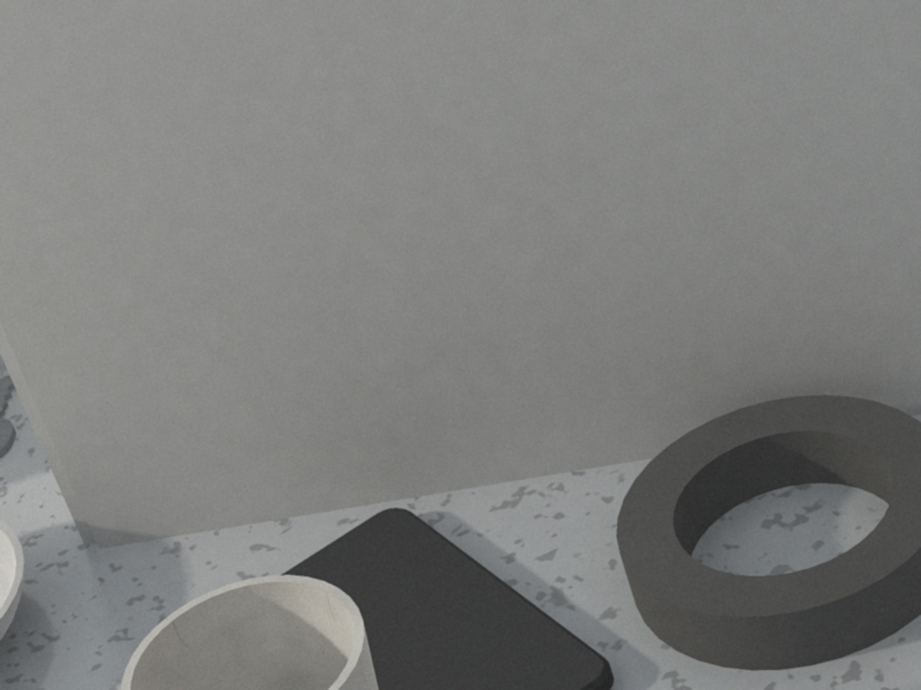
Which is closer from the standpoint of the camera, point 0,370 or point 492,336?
point 492,336

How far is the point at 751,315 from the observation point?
1.080 meters

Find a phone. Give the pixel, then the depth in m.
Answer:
(447, 614), 1.067 m

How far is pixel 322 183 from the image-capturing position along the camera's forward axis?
1.061m

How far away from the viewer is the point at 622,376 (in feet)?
3.609

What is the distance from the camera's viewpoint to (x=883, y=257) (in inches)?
41.77

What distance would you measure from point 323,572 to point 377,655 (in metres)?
0.056

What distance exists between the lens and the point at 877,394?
1096 mm

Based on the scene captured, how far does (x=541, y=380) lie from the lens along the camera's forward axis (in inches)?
43.46

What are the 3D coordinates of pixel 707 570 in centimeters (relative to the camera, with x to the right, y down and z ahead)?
(8.2, 7.6, 102.4)

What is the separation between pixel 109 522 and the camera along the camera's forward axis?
1.160 m

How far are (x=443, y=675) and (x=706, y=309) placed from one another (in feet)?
0.525

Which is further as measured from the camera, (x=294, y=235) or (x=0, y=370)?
(x=0, y=370)

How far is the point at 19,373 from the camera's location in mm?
1125

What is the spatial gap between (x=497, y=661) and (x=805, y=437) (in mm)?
136

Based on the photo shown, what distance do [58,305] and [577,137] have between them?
0.201 meters

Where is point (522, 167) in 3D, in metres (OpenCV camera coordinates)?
(0.021, -0.061, 1.051)
